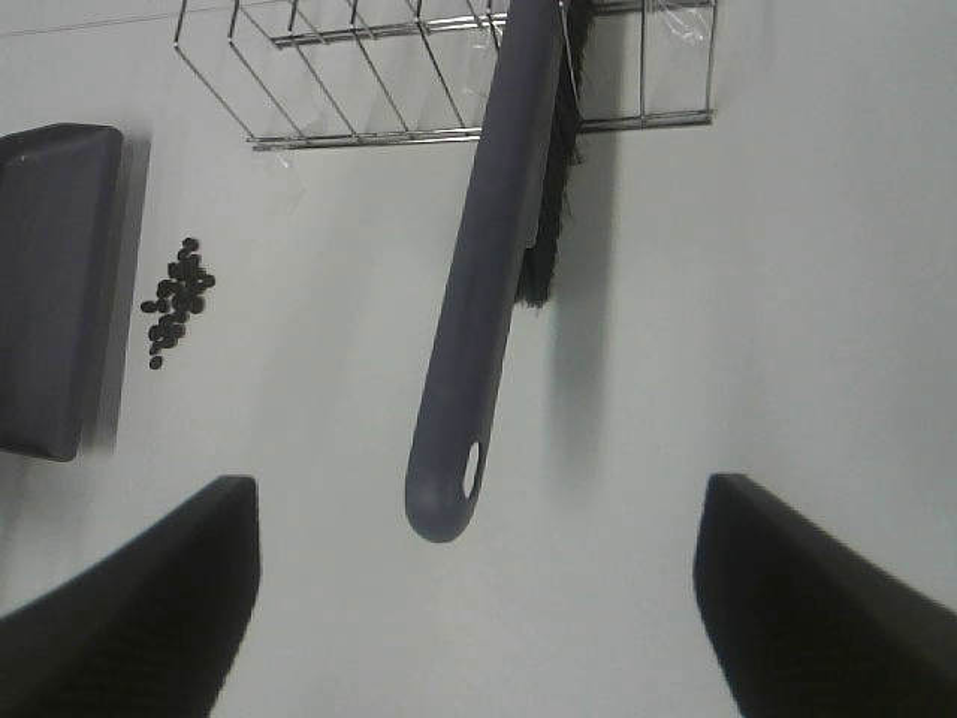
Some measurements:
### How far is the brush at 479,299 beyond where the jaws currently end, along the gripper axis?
19.1 centimetres more.

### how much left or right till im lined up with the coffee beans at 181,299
Looks like 18.8 centimetres left.

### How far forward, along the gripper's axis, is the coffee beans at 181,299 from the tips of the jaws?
37.2 centimetres along the approach axis.

